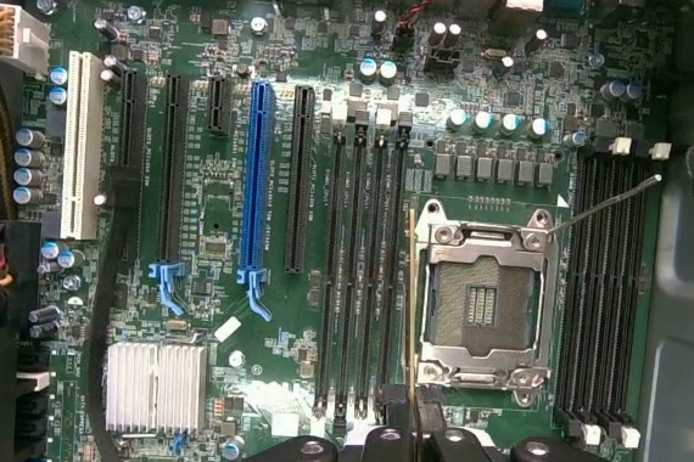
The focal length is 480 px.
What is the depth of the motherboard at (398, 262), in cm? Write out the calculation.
Physical size: about 30.6 cm
Edge pixels: (43, 259), (653, 265)
Apparent size = sqrt((653 - 43)^2 + (265 - 259)^2) = 610 px
Depth = focal length * physical size / apparent size = 480 * 30.6 / 610 = 24.1 cm
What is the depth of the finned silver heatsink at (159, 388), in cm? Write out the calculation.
Physical size: about 4.5 cm
Edge pixels: (107, 386), (204, 390)
Apparent size = sqrt((204 - 107)^2 + (390 - 386)^2) = 97 px
Depth = focal length * physical size / apparent size = 480 * 4.5 / 97 = 22.3 cm
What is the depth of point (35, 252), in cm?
22.7
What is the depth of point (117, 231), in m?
0.215
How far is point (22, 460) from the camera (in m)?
0.226
